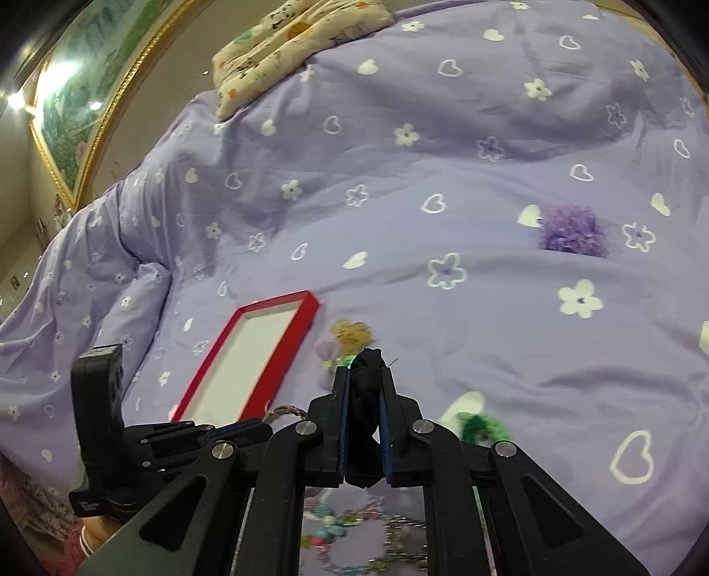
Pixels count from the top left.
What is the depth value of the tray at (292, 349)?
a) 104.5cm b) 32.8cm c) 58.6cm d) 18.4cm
b)
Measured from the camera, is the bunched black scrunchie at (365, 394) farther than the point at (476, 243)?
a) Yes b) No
b)
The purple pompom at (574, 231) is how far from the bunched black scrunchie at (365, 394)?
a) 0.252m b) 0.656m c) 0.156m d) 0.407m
a)
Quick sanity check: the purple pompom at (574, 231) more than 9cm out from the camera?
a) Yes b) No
a)
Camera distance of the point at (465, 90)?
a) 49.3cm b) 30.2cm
b)
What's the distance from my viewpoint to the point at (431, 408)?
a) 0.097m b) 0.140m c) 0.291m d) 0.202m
d)
